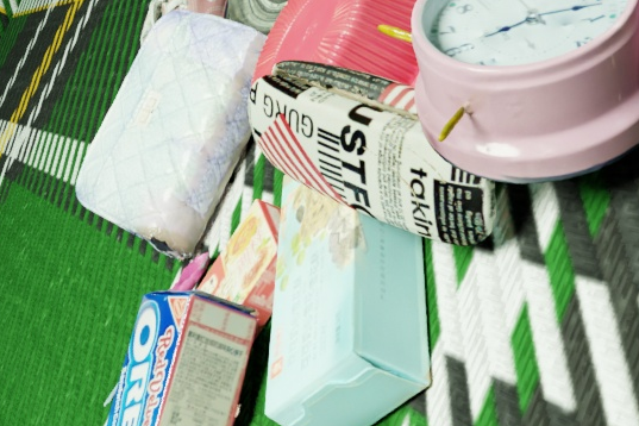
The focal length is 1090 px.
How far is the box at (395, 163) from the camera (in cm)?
57.3
